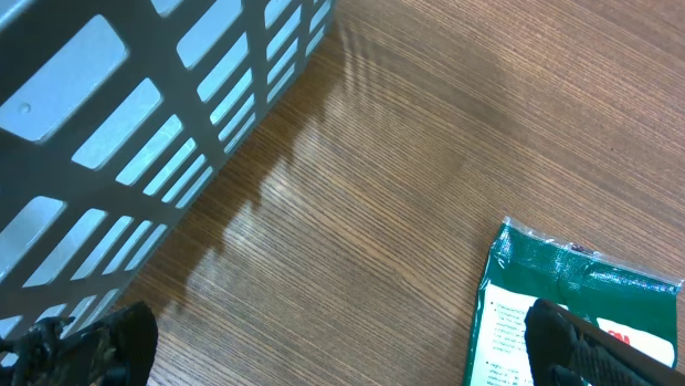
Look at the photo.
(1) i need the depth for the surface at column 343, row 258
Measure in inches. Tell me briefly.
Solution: In camera coordinates, the surface at column 343, row 258 has a depth of 9.0 in.
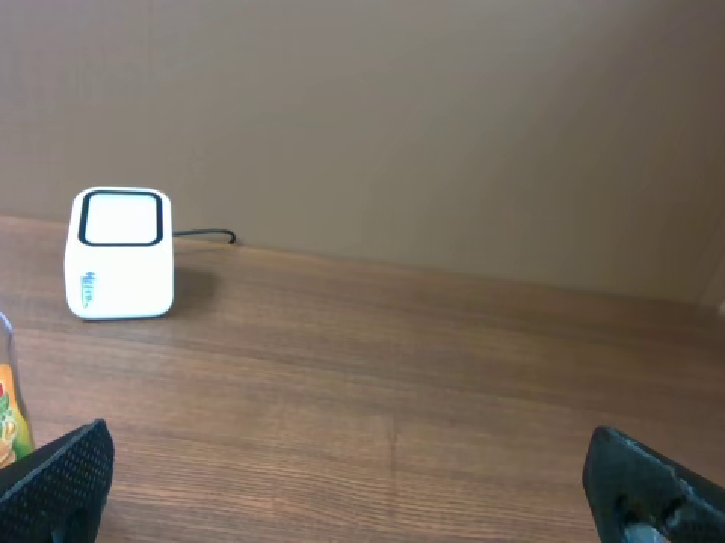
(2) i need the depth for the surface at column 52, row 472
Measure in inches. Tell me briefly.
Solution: In camera coordinates, the surface at column 52, row 472 has a depth of 2.9 in.
